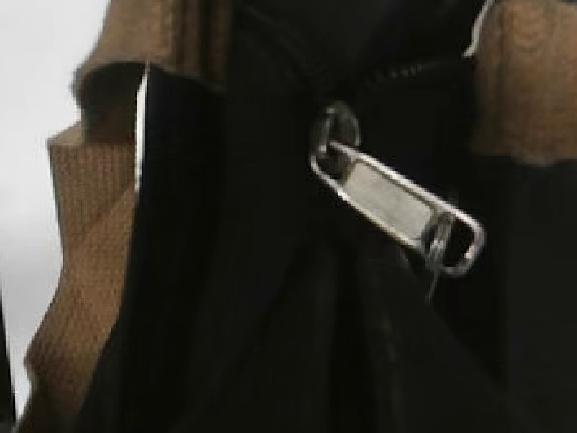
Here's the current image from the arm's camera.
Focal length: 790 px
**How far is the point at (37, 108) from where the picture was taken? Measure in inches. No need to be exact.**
The depth is 14 inches.

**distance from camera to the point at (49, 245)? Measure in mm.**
The point at (49, 245) sits about 369 millimetres away.

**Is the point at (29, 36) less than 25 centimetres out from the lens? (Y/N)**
N

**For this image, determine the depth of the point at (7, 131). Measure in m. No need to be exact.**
Around 0.37 metres.

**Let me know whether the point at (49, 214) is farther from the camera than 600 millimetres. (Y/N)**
N

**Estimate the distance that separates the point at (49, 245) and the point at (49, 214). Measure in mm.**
approx 14 millimetres

